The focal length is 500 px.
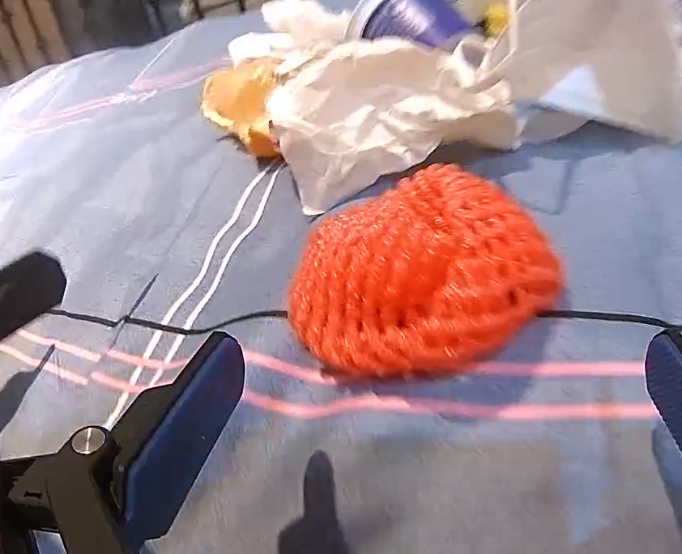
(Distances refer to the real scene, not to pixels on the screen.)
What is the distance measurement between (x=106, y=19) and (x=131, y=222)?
1329 millimetres

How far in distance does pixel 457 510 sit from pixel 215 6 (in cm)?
166.3

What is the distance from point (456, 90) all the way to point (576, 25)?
57 millimetres

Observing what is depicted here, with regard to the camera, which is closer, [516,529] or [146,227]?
[516,529]

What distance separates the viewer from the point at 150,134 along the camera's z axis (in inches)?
15.02

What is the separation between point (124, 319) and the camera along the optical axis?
0.22 metres

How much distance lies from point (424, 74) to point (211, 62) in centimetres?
35.6

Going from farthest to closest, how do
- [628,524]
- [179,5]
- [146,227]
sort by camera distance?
[179,5]
[146,227]
[628,524]

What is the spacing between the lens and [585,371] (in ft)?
0.46

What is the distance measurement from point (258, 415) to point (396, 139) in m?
0.13

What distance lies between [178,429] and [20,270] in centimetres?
7.0

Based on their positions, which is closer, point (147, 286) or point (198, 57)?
point (147, 286)

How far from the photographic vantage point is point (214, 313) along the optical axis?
0.680 ft

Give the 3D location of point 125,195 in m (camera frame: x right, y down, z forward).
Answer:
(-0.148, -0.049, 0.315)

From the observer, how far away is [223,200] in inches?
10.95

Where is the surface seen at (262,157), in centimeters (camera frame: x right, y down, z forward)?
(-5.0, -7.2, 30.1)

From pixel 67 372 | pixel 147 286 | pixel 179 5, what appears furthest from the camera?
pixel 179 5

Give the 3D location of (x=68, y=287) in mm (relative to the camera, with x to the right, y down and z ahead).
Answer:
(-156, 11, 255)

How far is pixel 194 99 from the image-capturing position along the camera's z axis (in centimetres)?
41.4

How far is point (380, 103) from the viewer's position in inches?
8.12

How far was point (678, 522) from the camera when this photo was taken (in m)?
0.10

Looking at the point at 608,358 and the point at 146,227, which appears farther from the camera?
the point at 146,227

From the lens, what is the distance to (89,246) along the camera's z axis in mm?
280
